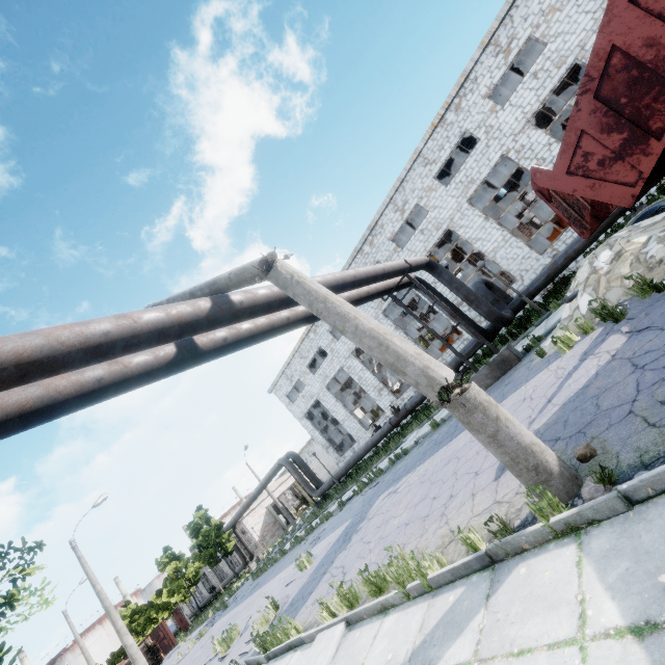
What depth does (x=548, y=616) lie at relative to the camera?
250 cm

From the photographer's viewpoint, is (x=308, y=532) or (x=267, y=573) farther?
(x=267, y=573)

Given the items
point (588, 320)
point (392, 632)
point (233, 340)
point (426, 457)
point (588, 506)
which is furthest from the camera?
point (426, 457)

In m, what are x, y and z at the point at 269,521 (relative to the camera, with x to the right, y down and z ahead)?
(-8.05, 24.16, 42.59)

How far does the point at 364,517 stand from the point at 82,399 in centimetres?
919

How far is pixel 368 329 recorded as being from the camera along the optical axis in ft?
13.9

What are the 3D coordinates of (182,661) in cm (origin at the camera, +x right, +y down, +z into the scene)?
(-921, 2018, 2041)

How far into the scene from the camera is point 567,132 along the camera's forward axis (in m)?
5.94

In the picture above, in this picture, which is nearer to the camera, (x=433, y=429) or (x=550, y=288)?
(x=433, y=429)

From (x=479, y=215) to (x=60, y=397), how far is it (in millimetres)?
20663

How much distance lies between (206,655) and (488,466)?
1695cm

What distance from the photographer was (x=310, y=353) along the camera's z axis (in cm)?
2933

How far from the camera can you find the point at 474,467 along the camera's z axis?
20.8ft

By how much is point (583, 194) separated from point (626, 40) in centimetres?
230

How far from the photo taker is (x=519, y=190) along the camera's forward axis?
1268 inches

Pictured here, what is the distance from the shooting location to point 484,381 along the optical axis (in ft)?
37.2

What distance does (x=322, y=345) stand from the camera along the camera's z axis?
28297mm

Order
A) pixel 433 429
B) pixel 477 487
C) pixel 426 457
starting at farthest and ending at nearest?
pixel 433 429
pixel 426 457
pixel 477 487

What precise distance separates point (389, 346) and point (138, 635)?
274 feet

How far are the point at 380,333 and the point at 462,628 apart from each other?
3.04 m

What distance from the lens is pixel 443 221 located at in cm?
2047

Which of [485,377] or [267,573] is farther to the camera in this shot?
[267,573]

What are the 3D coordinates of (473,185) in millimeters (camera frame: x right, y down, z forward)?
(8078, -8436, 19078)
